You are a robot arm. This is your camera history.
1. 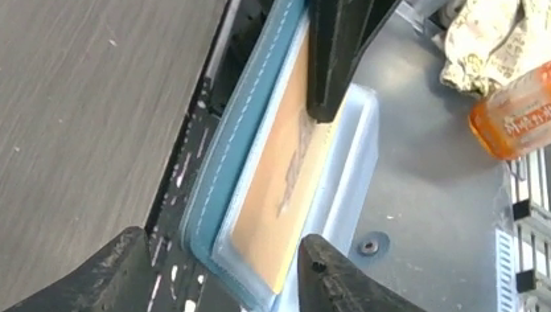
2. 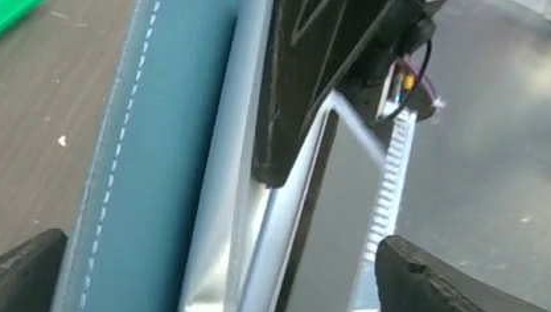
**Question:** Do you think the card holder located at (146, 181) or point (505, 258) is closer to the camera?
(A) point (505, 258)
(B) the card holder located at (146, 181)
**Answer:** (B)

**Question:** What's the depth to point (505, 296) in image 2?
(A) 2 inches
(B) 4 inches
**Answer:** (B)

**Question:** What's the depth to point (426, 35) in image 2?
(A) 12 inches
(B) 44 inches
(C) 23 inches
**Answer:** (C)

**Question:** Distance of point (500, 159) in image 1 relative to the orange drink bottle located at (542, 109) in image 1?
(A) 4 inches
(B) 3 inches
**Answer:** (A)

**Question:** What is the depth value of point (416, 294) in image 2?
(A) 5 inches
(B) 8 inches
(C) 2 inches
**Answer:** (A)

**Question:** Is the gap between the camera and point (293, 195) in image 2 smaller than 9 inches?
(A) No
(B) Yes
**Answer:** (B)

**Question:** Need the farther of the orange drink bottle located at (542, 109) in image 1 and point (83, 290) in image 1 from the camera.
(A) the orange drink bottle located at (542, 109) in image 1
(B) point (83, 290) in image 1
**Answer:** (A)

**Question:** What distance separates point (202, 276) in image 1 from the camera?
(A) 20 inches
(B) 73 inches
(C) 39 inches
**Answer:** (A)

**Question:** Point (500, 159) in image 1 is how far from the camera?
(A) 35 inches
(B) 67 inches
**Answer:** (A)

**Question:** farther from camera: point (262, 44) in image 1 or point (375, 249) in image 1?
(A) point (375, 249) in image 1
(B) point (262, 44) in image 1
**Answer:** (A)

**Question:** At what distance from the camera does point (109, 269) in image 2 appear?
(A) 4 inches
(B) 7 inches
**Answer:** (A)

